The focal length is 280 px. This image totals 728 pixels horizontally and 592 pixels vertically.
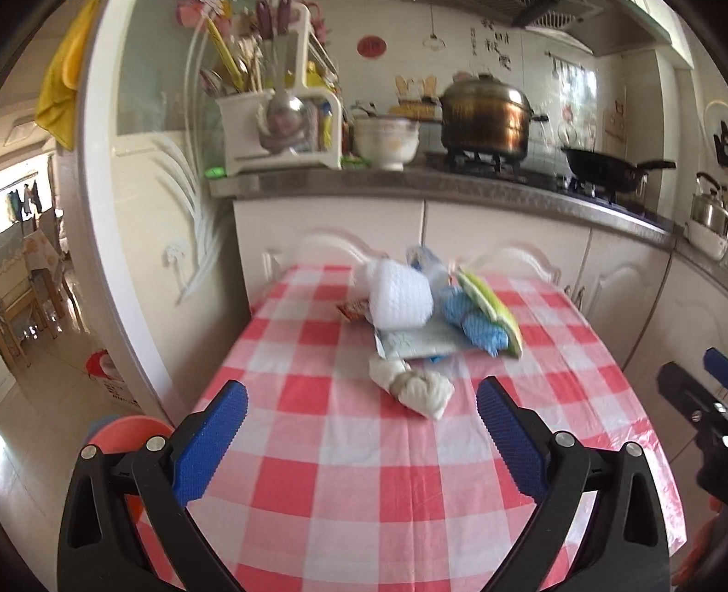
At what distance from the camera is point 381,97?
724 millimetres

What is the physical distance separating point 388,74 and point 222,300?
84.1cm

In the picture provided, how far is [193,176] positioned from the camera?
44.6 centimetres

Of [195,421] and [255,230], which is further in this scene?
[255,230]

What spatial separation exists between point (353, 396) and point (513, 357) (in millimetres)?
226

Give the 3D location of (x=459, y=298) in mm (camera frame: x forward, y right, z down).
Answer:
(387, 136, 4)

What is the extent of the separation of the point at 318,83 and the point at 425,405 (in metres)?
0.537

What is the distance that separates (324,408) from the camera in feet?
0.962

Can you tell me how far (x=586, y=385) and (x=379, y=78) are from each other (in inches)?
36.75

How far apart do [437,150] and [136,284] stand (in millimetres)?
759

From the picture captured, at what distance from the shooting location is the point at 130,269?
0.342 m

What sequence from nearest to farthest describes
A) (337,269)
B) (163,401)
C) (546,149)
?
(163,401) < (337,269) < (546,149)

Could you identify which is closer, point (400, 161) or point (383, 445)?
point (383, 445)

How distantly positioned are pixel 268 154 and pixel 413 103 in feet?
1.452

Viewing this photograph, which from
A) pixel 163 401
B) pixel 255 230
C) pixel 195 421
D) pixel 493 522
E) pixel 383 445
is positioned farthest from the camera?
pixel 255 230

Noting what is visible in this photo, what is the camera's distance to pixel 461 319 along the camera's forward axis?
14.85 inches

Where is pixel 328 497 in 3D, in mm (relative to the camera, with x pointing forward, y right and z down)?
(204, -32, 178)

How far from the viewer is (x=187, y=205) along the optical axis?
18.52 inches

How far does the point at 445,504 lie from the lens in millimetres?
192

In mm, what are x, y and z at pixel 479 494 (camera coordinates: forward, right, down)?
(195, 106, 180)

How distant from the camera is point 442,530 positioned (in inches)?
6.70

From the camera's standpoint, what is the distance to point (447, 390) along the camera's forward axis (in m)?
0.284
